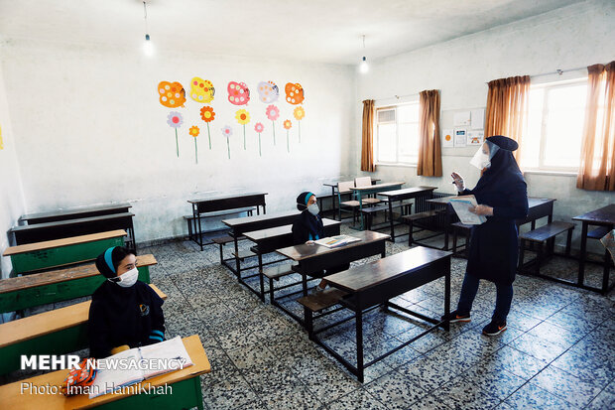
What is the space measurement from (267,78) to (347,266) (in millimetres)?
4709

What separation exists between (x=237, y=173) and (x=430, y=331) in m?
4.86

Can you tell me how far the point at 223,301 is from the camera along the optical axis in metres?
3.64

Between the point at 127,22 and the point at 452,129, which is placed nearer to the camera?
the point at 127,22

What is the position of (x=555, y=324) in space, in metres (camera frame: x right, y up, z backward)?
(2.12, -1.02, -2.93)

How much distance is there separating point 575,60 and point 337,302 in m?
4.57

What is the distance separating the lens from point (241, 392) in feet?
7.32

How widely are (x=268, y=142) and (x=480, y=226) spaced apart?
4.95m

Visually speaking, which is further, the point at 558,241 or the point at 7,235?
the point at 558,241

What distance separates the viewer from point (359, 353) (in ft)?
7.49

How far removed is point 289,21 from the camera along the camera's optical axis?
466cm

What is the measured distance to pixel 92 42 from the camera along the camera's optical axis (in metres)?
5.19

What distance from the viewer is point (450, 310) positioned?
10.7 ft

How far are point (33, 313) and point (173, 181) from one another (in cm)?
294

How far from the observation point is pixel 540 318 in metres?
3.03

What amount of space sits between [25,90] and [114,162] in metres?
1.46

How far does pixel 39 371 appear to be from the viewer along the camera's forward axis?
8.50 ft

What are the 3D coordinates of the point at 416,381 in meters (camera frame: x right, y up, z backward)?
(0.72, -1.17, -2.27)

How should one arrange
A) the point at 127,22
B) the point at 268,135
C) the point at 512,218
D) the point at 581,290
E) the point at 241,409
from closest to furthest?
the point at 241,409, the point at 512,218, the point at 581,290, the point at 127,22, the point at 268,135

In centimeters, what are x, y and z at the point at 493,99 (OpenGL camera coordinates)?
(286, 162, -526)

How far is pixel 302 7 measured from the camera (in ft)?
13.8

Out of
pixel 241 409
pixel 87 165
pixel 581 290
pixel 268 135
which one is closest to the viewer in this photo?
pixel 241 409
